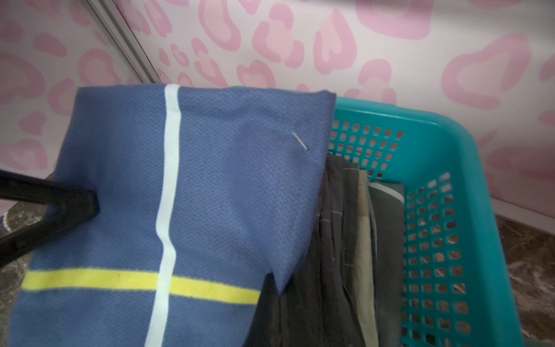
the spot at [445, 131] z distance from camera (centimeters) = 17.7
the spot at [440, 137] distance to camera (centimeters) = 18.1
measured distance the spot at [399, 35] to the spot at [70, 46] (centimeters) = 50.6
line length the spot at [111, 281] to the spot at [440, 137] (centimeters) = 27.0
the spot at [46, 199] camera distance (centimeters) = 9.4
